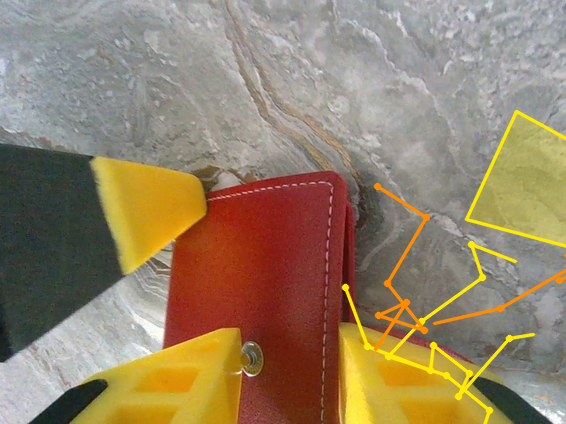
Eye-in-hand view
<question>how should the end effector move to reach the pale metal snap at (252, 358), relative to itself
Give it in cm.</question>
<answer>1.1 to the left, 1.2 down, 0.6 forward</answer>
